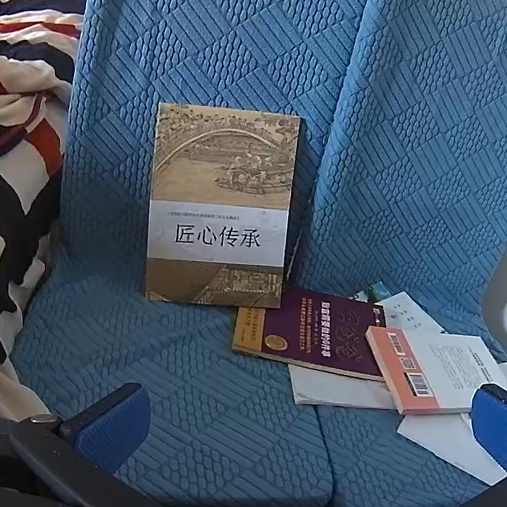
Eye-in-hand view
If the image were cropped to keep only x >= width / 2, would the orange-and-white book near (429, 371) be cut out? Answer in JSON.

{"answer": "no"}

If the purple book near (314, 329) is tapped gently on its left side as the camera sees it, so it shifts a bit, are the orange-and-white book near (429, 371) and the purple book near (314, 329) further apart or closer together afterwards? Answer in JSON.

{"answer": "closer together"}

If the photo were rotated 180 degrees, which side of the purple book near (314, 329) would the tan book near (221, 181) be on, right or left? Answer in JSON.

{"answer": "right"}

